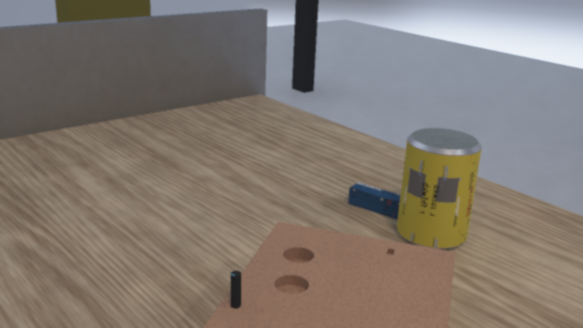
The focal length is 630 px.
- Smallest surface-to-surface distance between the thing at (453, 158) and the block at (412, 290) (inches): 3.9 inches
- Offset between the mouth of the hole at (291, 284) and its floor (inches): 0.3 inches
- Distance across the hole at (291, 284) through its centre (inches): 1.0 inches
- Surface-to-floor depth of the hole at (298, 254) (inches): 0.4 inches
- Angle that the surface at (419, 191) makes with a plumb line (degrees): 0°
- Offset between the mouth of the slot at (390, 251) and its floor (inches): 0.2 inches
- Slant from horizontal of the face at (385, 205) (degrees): 90°
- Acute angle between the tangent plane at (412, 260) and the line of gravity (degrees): 90°
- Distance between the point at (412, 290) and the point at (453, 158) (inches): 7.1 inches
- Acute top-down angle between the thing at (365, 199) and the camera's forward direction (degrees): 55°
